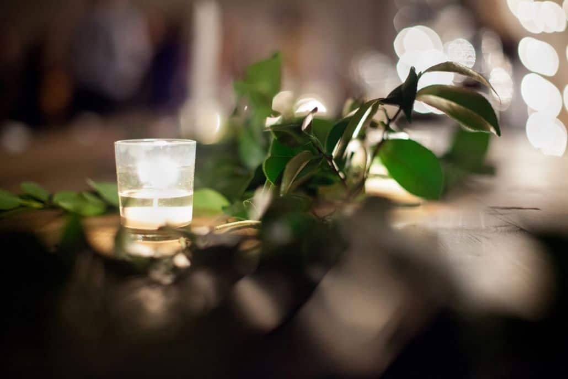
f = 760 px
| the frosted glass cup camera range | 50.6 cm |
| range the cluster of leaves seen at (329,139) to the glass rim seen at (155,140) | 12.0 cm |
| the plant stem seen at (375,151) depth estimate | 53.2 cm |
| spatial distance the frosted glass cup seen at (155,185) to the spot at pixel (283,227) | 9.5 cm |
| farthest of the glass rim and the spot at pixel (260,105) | The spot at pixel (260,105) |
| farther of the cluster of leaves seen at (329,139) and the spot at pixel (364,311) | The cluster of leaves seen at (329,139) |
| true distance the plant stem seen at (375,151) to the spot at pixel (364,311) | 17.3 cm |
